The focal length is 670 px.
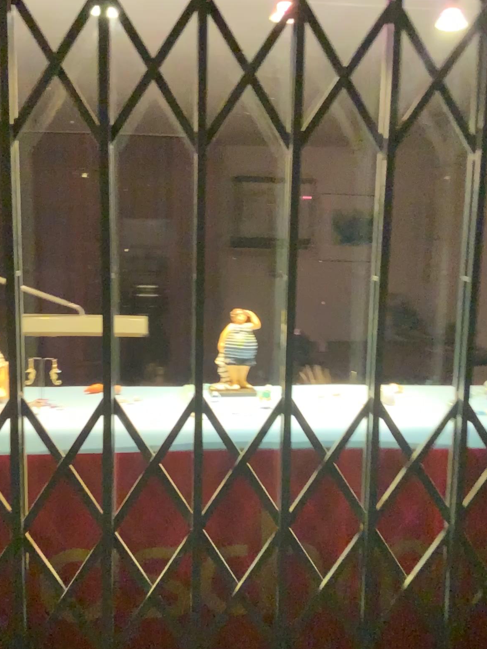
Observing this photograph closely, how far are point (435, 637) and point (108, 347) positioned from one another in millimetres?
821

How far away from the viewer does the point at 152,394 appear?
1.31m

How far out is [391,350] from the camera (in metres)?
4.33

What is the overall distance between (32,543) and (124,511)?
0.16 m

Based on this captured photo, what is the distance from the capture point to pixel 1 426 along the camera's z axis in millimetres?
1144

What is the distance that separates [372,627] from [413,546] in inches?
6.6

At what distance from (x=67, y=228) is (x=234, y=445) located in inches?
128

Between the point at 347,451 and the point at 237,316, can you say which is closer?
the point at 347,451

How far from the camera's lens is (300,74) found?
3.54ft

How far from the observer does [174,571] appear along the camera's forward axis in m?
1.16

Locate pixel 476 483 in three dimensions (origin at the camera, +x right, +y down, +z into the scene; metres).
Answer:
(0.41, 0.28, 1.20)

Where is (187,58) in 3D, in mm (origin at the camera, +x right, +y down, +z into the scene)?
(-204, -960, 2409)

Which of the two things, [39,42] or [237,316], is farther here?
[237,316]

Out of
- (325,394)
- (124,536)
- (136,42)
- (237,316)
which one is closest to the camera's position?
(136,42)

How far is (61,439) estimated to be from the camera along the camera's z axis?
114 cm

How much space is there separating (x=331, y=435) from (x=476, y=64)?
1.08 m

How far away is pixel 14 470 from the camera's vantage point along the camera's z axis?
1.15 m

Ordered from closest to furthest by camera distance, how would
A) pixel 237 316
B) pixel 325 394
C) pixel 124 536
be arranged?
pixel 124 536
pixel 325 394
pixel 237 316

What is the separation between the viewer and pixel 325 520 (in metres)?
1.21

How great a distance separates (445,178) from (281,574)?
3.93m

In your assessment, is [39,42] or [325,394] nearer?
[39,42]

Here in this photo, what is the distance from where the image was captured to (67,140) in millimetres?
3981

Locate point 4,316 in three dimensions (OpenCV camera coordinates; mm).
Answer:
(-355, -12, 994)
